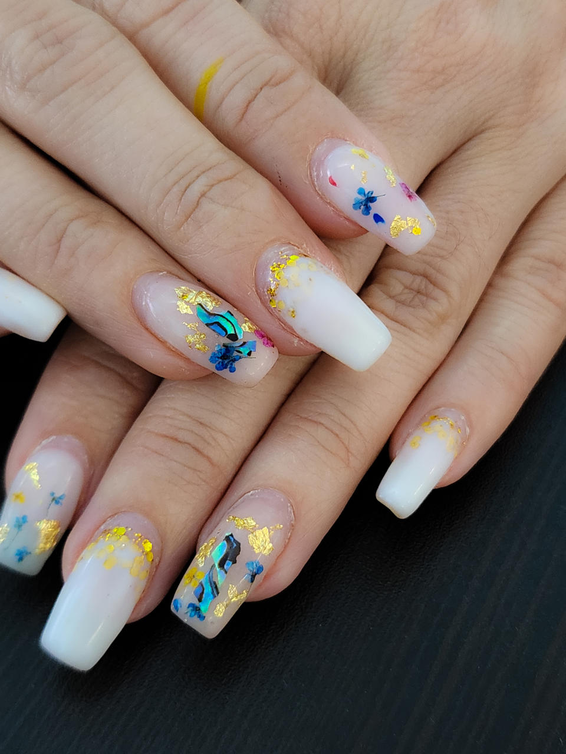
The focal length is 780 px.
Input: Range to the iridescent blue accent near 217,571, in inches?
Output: 4.6 in, roughly.
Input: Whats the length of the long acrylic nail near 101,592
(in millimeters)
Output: around 24 mm
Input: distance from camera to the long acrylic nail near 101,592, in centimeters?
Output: 11.2 cm or so.
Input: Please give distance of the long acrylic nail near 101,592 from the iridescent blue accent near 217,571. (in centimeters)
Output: It comes to 1.7 cm.
